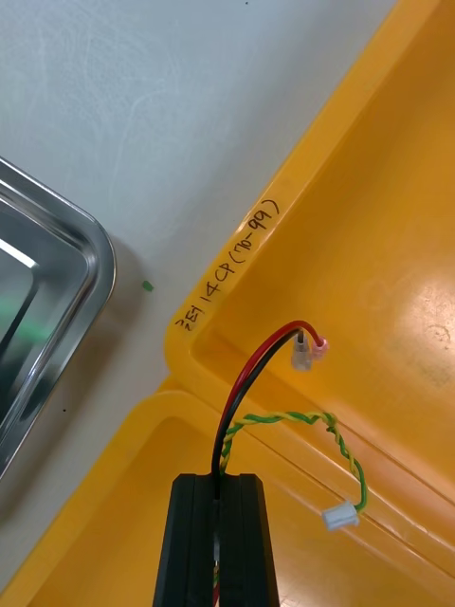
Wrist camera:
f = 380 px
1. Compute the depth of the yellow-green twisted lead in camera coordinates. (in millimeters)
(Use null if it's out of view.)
~217 millimeters
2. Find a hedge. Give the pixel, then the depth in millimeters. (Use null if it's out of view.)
null
